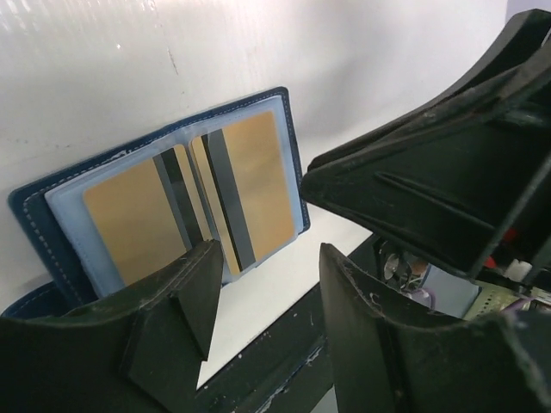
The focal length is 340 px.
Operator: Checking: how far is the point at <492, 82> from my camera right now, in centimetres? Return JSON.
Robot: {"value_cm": 11.6}
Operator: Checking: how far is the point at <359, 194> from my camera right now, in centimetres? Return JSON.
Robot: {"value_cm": 14.4}
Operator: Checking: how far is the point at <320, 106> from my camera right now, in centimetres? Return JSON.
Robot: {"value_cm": 23.6}
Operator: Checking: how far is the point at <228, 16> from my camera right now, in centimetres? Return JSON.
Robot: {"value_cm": 17.3}
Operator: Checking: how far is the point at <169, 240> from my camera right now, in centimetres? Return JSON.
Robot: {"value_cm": 17.1}
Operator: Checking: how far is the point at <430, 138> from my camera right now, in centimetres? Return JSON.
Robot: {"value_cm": 12.5}
